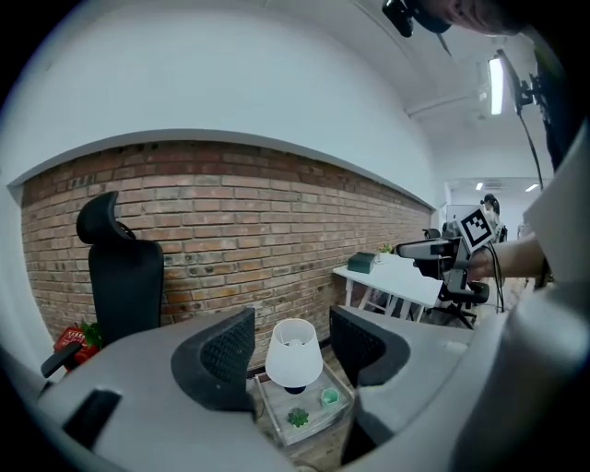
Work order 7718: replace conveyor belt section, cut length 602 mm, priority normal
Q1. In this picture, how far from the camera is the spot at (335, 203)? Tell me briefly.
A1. 91.2 cm from the camera.

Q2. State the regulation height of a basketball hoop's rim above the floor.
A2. 10 feet (about 3.05 m)

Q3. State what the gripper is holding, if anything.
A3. Nothing; its jaws are open

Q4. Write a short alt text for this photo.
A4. A wide-angle gripper view of a small lamp on a tray, with a brick wall, a black office chair and a white desk behind.

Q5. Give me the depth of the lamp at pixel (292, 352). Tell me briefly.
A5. Roughly 37.3 cm.

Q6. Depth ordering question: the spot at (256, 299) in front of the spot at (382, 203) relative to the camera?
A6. yes

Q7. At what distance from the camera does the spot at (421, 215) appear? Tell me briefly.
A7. Maybe 192.9 cm.

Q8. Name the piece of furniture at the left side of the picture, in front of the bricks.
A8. A black office chair

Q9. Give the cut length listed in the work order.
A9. 602 mm

